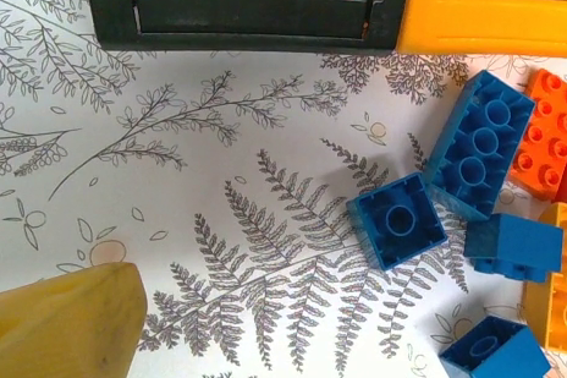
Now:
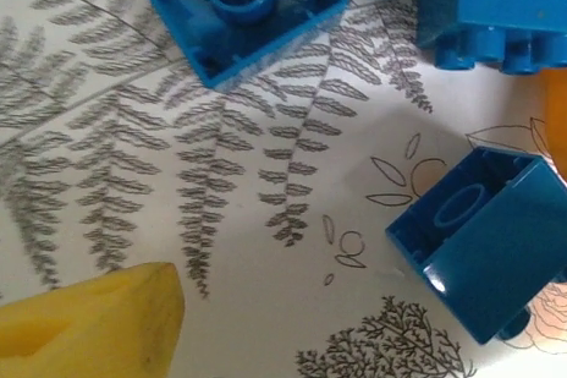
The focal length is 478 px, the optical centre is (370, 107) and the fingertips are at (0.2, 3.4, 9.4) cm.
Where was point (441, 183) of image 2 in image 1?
[470, 333]
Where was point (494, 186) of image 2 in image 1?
[501, 338]
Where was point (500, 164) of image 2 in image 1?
[503, 327]
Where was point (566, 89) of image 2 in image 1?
[537, 293]
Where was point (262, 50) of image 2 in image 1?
[408, 256]
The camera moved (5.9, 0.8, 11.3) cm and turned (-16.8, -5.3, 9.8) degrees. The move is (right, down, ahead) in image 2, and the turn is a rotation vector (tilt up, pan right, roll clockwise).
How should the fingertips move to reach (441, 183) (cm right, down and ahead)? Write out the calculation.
Match in image 1: (470, 333)
Lens distortion: small
Corrected for the turn = (470, 333) rotated by (16.8, 5.3, -9.8) degrees = (531, 160)
Disparity in x = 531 - 441 = 90 px
Pixels from centre = 531 - 370 = 161 px
Depth = (focal length * move right - pixels from centre * move ahead) / disparity = (478 * 5.9 - 161 * 11.3) / 90 = (2820.2 - 1819.3) / 90 = 1000.9 / 90 = 11.1 cm
Right of the camera = (x - centre x) * depth / focal length = (441 - 370) * 11.1 / 478 = 1.6 cm
Down from the camera = (y - centre y) * depth / focal length = (183 - 107) * 11.1 / 478 = 1.8 cm
Offset = (right, down, depth) - fingertips = (1.6, 1.8, 11.1) - (0.2, 3.4, 9.4) = (1.4, -1.6, 1.7) cm
Is that point where the fingertips would close? no
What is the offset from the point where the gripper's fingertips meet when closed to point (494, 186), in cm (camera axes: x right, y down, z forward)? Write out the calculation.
Match in image 1: (501, 338)
Lens distortion: small
Corrected for the turn = (501, 338) rotated by (16.8, 5.3, -9.8) degrees = (561, 161)
Disparity in x = 561 - 494 = 67 px
Pixels from centre = 561 - 370 = 191 px
Depth = (focal length * move right - pixels from centre * move ahead) / disparity = (478 * 5.9 - 191 * 11.3) / 67 = (2820.2 - 2158.3) / 67 = 661.9 / 67 = 9.9 cm
Right of the camera = (x - centre x) * depth / focal length = (494 - 370) * 9.9 / 478 = 2.6 cm
Down from the camera = (y - centre y) * depth / focal length = (186 - 107) * 9.9 / 478 = 1.6 cm
Offset = (right, down, depth) - fingertips = (2.6, 1.6, 9.9) - (0.2, 3.4, 9.4) = (2.4, -1.8, 0.5) cm
Is that point where the fingertips would close? maybe
